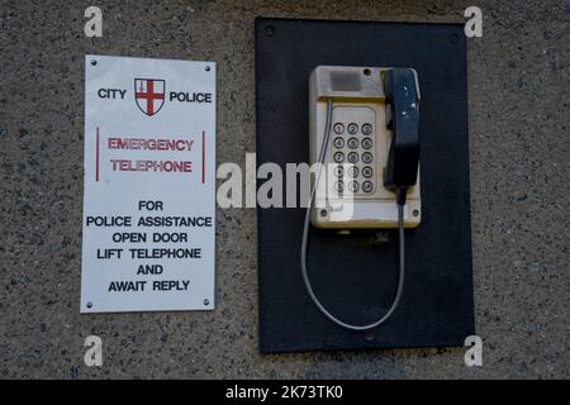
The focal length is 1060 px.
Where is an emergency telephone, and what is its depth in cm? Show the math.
Location: (362, 160)
Edges: (357, 329), (367, 68)
Size in the image = sqrt((367 - 357)^2 + (329 - 68)^2) = 261 px
True size: about 43.0 cm
Distance from the camera = focal length * true size / size in the image = 1060 * 43.0 / 261 = 174.6 cm
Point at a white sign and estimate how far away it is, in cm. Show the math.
Location: (147, 185)
Edges: (147, 309), (150, 61)
Size in the image = sqrt((150 - 147)^2 + (309 - 61)^2) = 248 px
True size: about 41.9 cm
Distance from the camera = focal length * true size / size in the image = 1060 * 41.9 / 248 = 179.1 cm
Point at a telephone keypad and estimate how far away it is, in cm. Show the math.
Location: (355, 156)
Edges: (351, 122), (357, 194)
Size in the image = sqrt((357 - 351)^2 + (194 - 122)^2) = 72 px
True size: about 12.0 cm
Distance from the camera = focal length * true size / size in the image = 1060 * 12.0 / 72 = 176.7 cm
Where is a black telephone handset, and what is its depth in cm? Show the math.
Location: (402, 130)
Edges: (402, 68), (402, 204)
Size in the image = 204 - 68 = 136 px
True size: about 22.0 cm
Distance from the camera = focal length * true size / size in the image = 1060 * 22.0 / 136 = 171.5 cm
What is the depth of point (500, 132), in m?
1.892
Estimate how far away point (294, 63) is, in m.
1.840
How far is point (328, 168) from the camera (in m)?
1.742
